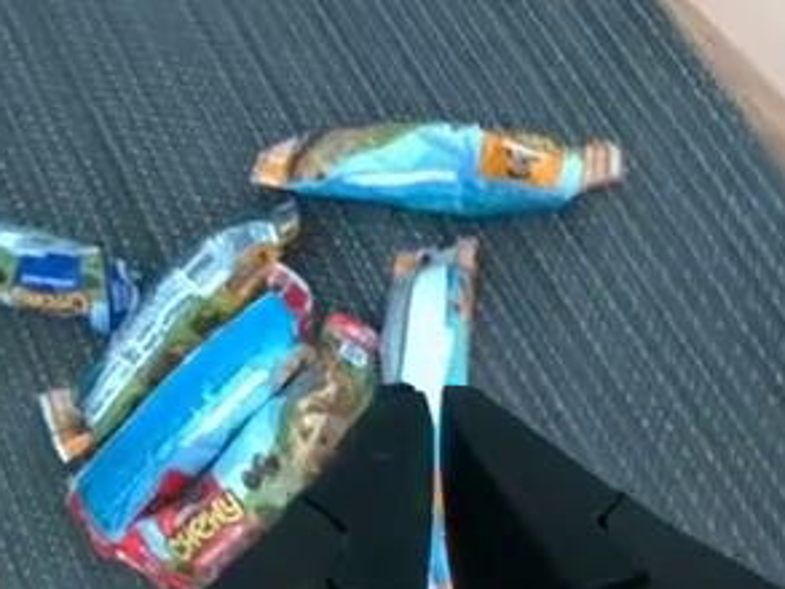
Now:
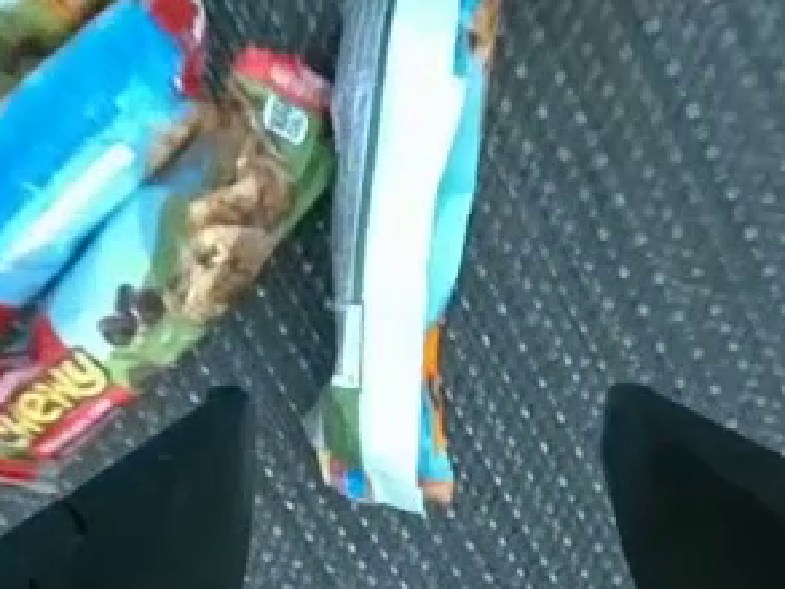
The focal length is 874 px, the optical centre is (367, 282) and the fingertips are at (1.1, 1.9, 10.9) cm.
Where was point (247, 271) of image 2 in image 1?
[330, 443]
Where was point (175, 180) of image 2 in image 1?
[291, 392]
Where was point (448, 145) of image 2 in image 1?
[446, 365]
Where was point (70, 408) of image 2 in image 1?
[219, 530]
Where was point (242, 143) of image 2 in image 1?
[328, 365]
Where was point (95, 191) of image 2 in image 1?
[245, 396]
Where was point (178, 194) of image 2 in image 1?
[292, 397]
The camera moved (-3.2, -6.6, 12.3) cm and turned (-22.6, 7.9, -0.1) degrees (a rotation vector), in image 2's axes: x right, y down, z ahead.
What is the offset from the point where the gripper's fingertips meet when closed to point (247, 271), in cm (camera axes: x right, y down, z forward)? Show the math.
In image 1: (330, 443)
Lens distortion: small
With the camera's turn undone = (330, 443) rotated by (22.6, -7.9, 0.1) degrees = (206, 93)
Shift in y = 93 - 271 = -178 px
Pixels from centre = 93 - 282 = -189 px
Depth = (focal length * move down - pixels from centre * move ahead) / shift = (874 * (-6.6) - (-189) * 12.3) / (-178) = (-5768.4 - (-2324.7)) / (-178) = -3443.7 / (-178) = 19.3 cm
Right of the camera = (x - centre x) * depth / focal length = (247 - 367) * 19.3 / 874 = -2.6 cm
Down from the camera = (y - centre y) * depth / focal length = (271 - 282) * 19.3 / 874 = -0.2 cm
From the fingertips = (right, down, depth) - fingertips = (-2.6, -0.2, 19.3) - (1.1, 1.9, 10.9) = (-3.7, -2.1, 8.4) cm
Between the fingers? no
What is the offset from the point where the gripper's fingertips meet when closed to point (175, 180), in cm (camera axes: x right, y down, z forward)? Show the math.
In image 1: (291, 392)
Lens distortion: small
With the camera's turn undone = (291, 392) rotated by (22.6, -7.9, 0.1) degrees = (162, 39)
Shift in y = 39 - 180 = -141 px
Pixels from centre = 39 - 282 = -243 px
Depth = (focal length * move down - pixels from centre * move ahead) / shift = (874 * (-6.6) - (-243) * 12.3) / (-141) = (-5768.4 - (-2988.9)) / (-141) = -2779.5 / (-141) = 19.7 cm
Right of the camera = (x - centre x) * depth / focal length = (175 - 367) * 19.7 / 874 = -4.3 cm
Down from the camera = (y - centre y) * depth / focal length = (180 - 282) * 19.7 / 874 = -2.3 cm
From the fingertips = (right, down, depth) - fingertips = (-4.3, -2.3, 19.7) - (1.1, 1.9, 10.9) = (-5.4, -4.2, 8.8) cm
Between the fingers? no
